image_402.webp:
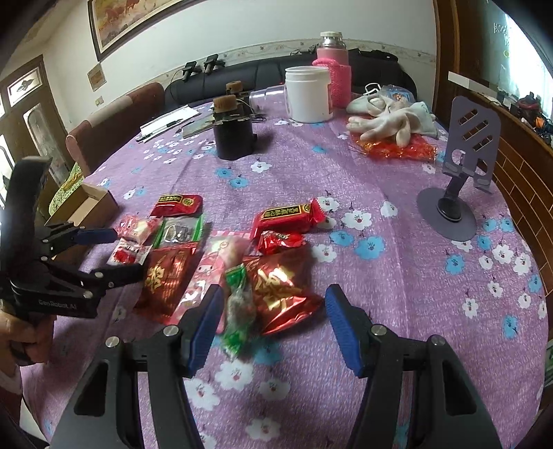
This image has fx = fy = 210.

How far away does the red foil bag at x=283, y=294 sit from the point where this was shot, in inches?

5.3

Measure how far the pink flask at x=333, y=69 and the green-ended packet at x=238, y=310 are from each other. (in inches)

17.7

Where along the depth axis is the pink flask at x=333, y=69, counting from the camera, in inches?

12.7

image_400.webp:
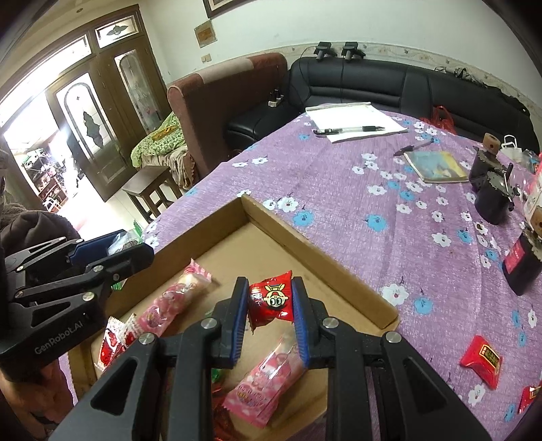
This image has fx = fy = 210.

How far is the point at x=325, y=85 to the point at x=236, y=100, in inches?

23.3

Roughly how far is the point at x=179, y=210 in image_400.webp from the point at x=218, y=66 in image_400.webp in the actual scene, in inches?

48.1

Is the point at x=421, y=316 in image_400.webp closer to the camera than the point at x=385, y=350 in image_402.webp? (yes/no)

no

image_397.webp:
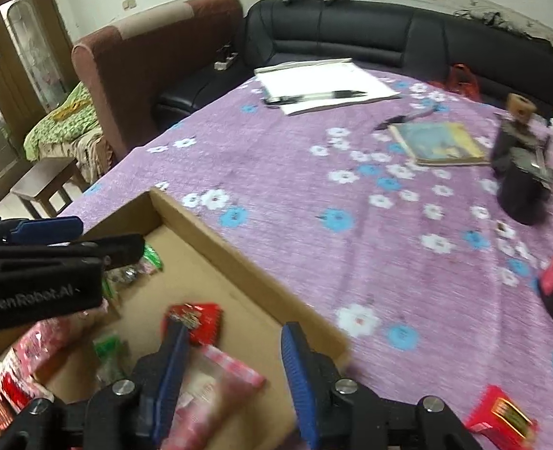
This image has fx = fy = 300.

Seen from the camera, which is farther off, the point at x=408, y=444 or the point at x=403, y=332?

point at x=403, y=332

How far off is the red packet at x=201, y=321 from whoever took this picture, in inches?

6.8

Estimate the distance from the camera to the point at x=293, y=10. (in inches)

45.1

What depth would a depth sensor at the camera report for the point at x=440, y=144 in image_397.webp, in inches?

12.0

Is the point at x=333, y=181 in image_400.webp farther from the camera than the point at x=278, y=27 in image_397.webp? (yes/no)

no

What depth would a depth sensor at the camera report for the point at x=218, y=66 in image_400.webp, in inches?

38.9

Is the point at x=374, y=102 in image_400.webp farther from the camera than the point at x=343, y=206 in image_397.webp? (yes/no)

yes

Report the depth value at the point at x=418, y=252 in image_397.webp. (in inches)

8.3

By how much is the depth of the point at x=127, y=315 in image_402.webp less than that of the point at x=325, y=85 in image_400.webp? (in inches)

37.5

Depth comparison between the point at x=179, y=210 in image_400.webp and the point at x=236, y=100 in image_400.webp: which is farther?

point at x=236, y=100 in image_400.webp

